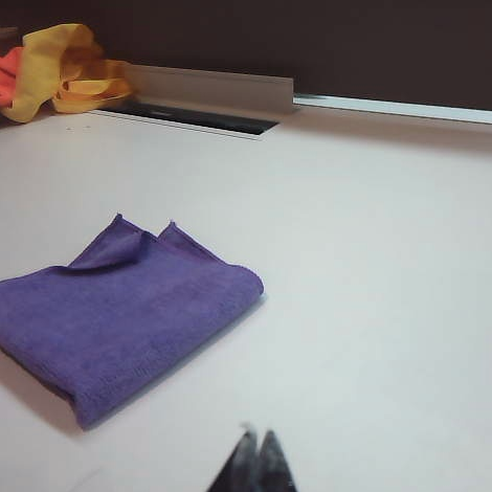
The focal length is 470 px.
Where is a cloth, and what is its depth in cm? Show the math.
Location: (113, 320)
Edges: (24, 368), (198, 243)
Apparent span = sqrt((198 - 24)**2 + (368 - 243)**2) = 214 px
Real span ~ 16.0 cm
Distance from the camera = focal length * real span / apparent span = 470 * 16.0 / 214 = 35.1 cm
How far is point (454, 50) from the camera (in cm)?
60.0
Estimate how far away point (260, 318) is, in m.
0.351
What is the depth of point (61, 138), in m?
0.725
